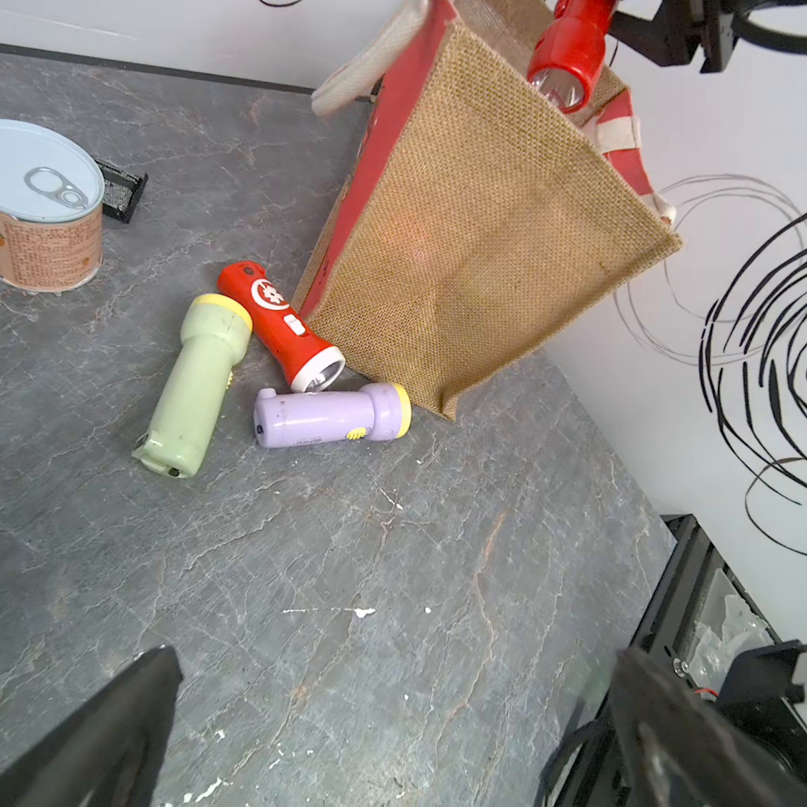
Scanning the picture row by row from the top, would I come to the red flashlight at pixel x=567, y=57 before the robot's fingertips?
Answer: Yes.
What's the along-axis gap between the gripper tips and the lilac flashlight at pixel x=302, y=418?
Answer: About 8.9 in.
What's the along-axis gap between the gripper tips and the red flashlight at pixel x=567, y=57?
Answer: About 11.7 in.
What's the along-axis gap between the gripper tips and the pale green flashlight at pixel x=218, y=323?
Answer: About 9.6 in.
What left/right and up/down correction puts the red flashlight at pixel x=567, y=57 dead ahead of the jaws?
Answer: Right by 4.5 in and up by 5.8 in.
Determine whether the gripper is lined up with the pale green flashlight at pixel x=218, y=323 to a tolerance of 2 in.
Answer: No.
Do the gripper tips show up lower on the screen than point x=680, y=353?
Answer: Yes.
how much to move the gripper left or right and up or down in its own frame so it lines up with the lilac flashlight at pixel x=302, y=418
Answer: Left by 2.6 in and down by 2.6 in.
